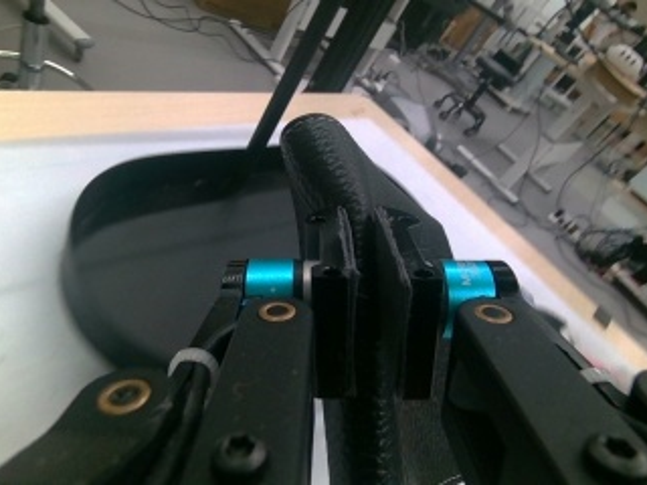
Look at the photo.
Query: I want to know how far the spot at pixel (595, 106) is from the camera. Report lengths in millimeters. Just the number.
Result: 2305
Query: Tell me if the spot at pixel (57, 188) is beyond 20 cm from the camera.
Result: yep
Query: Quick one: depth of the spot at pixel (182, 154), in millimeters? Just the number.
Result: 278
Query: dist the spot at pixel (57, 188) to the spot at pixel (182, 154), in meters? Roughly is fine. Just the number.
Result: 0.07
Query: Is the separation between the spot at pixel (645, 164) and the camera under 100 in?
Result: nope
